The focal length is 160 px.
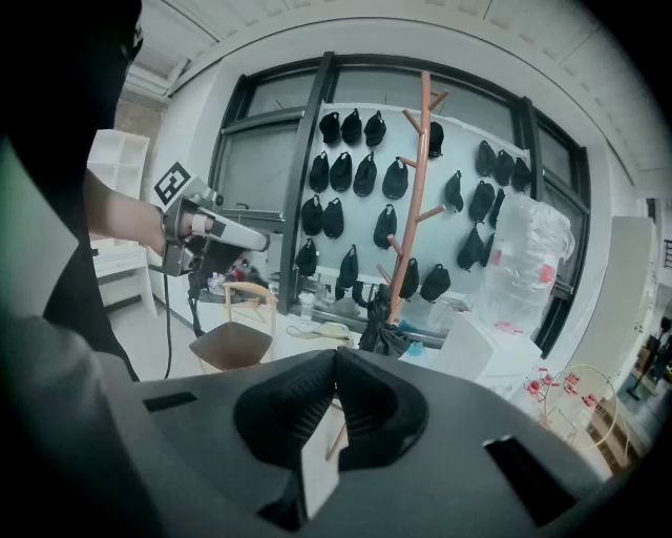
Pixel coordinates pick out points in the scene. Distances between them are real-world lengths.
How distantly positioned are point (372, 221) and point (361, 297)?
0.573 metres

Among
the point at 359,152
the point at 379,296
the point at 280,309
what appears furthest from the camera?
the point at 280,309

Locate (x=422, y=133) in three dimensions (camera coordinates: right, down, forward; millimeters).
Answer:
(260, -413, 359)

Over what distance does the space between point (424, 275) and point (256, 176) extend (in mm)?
1430

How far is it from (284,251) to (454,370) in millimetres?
1135

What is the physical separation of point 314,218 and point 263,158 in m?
0.671

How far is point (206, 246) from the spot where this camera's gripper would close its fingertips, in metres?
0.244

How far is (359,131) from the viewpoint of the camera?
0.854 m

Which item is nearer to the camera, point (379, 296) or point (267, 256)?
point (379, 296)

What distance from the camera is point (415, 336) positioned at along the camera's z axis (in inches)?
41.92

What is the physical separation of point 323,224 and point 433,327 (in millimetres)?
1219

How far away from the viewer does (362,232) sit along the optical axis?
102.3cm

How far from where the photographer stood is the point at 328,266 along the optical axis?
113.0 cm

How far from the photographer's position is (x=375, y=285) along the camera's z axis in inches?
45.36

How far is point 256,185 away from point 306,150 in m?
0.467

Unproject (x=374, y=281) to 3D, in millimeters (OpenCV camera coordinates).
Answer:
(255, 79, 1066)

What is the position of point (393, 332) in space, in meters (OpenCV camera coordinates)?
(0.179, 0.201, 0.470)

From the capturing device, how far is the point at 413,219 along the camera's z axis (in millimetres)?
428

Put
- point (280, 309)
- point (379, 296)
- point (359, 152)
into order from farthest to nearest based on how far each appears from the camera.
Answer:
point (280, 309) → point (359, 152) → point (379, 296)

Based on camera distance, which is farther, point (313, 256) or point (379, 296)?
point (313, 256)

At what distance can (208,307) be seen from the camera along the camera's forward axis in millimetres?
1026

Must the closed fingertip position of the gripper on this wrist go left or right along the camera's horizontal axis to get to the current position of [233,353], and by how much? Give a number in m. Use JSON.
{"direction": "left", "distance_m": 0.540}

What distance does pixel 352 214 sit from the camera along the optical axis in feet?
3.328

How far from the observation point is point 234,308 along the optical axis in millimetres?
1080

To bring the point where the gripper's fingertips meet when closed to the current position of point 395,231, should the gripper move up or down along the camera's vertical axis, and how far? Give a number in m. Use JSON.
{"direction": "up", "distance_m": 0.281}

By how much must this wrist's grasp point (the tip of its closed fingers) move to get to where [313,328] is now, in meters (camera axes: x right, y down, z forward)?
(-0.161, 0.364, 0.972)

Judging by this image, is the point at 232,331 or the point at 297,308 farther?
the point at 297,308
